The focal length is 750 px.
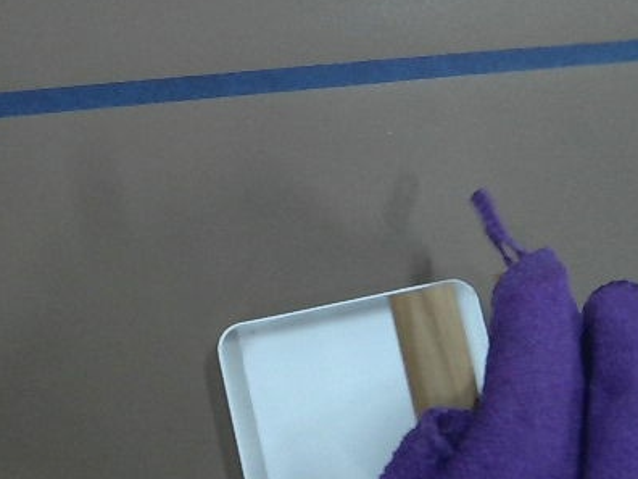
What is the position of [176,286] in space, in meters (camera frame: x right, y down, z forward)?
(-0.056, 0.018, 0.291)

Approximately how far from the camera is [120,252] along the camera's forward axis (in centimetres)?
28.8

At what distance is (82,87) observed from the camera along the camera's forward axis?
0.293 meters

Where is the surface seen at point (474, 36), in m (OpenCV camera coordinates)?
(0.066, -0.087, 0.336)

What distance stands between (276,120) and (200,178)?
0.040m

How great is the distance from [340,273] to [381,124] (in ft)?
0.213

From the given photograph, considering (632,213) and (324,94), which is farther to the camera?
(632,213)

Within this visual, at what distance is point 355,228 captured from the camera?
1.022ft

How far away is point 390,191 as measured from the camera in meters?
0.317

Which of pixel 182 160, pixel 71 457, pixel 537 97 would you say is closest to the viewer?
pixel 71 457

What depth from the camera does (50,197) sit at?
0.933 ft

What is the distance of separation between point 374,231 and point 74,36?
144mm

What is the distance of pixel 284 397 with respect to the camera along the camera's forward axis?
0.295m

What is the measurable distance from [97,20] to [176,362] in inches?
5.52

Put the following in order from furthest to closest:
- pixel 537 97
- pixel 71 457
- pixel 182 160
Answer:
pixel 537 97 → pixel 182 160 → pixel 71 457

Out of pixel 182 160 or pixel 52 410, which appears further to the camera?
pixel 182 160

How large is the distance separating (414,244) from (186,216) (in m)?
0.095

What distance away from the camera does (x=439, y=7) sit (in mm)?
334

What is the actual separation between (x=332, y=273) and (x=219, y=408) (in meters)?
0.071

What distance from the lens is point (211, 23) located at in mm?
309

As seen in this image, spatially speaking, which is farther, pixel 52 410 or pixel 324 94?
pixel 324 94

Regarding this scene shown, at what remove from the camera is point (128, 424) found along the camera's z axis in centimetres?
28.0

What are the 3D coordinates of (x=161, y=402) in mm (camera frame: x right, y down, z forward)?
(-61, 63, 284)
